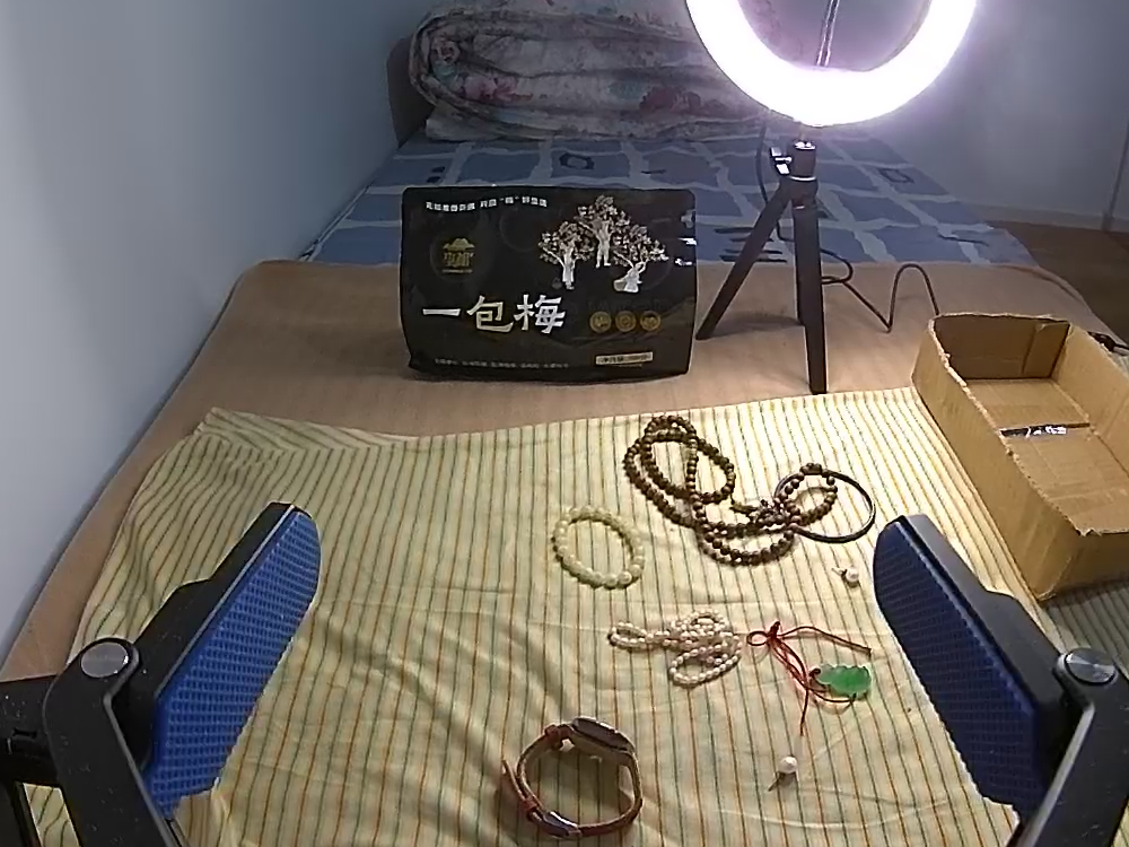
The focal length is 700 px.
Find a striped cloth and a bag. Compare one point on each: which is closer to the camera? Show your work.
Striped cloth: at (358, 832), depth ≈ 23.4 cm
Bag: at (521, 282), depth ≈ 53.6 cm
Comparison: 23.4 < 53.6
Closer to the camera: striped cloth
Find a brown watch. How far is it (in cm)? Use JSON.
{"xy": [589, 735], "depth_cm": 27.1}
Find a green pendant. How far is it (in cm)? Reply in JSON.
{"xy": [847, 680], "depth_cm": 30.8}
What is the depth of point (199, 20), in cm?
54.0
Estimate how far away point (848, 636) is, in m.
0.34
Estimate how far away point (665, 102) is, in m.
1.26
